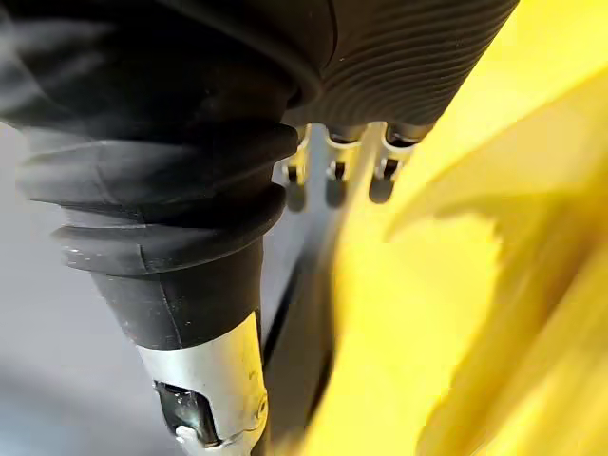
Q: Which is more close to camera, the point at (428, 15) or the point at (131, 320)?
A: The point at (428, 15).
Q: Which is more close to camera, the point at (251, 85) or the point at (213, 384)?
A: The point at (251, 85).
Q: Work out how far the point at (213, 384) is from the point at (251, 85). I need it in m.
A: 0.08 m.
Q: Report the depth value at the point at (187, 262). I need it in m.
A: 0.06 m.
Q: what is distance of the point at (323, 81) to the camera
I need it in m.
A: 0.07 m.
Q: Give me the depth of the point at (205, 333). I need it in m.
A: 0.08 m.
Q: Please determine how far apart the point at (205, 333) and the point at (131, 320) are. I need it in m.
A: 0.02 m.
Q: distance the point at (323, 81) and the point at (187, 262)
I need it in m.
A: 0.05 m.
